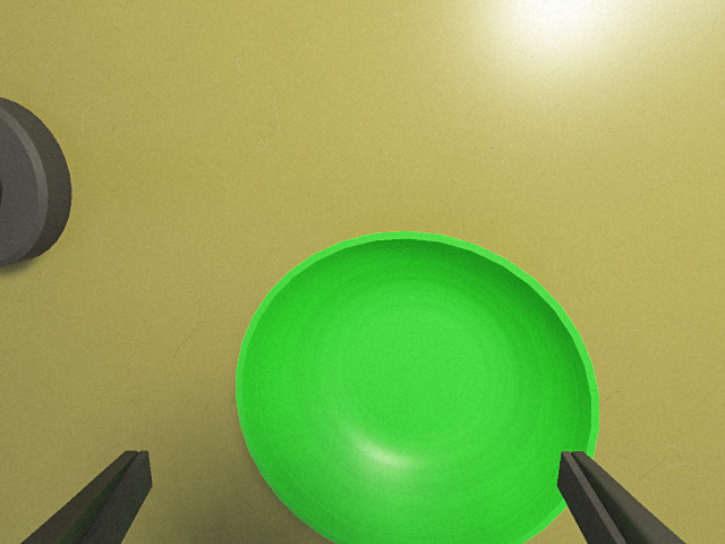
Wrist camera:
sideways + vertical offset from gripper axis to pixel x=542, y=28
[A] left: 0.079 metres, up: 0.108 metres
[B] right: 0.079 metres, up: 0.108 metres
[C] left: 0.079 metres, down: 0.108 metres
[D] right: 0.079 metres, down: 0.108 metres
[B] right: 0.079 metres, up: 0.108 metres
I want to touch pixel x=445, y=10. How should I move, in my own frame?
[A] right: 0.039 metres, up: 0.116 metres, forward: 0.154 metres
[B] left: 0.039 metres, up: 0.116 metres, forward: 0.154 metres
[C] right: 0.039 metres, down: 0.116 metres, forward: 0.154 metres
[D] left: 0.039 metres, down: 0.116 metres, forward: 0.154 metres
[A] right: 0.039 metres, up: 0.116 metres, forward: 0.154 metres
What's the distance to the bowl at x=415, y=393 from the camera position?
[A] 0.454 metres
[B] 0.161 metres
[C] 0.270 metres
[D] 0.096 metres
[C] 0.270 metres
Sideways move to line up with pixel x=313, y=448, please.
[A] left: 0.022 metres
[B] right: 0.022 metres
[A] left: 0.022 metres
What's the lateral misalignment of the bowl relative to the jaws?
[A] right: 0.029 metres
[B] left: 0.029 metres
[A] right: 0.029 metres
If the gripper moves 0.3 metres in the direction it points, is it still short of pixel x=542, y=28, or not?
[A] No
[B] Yes
[A] No
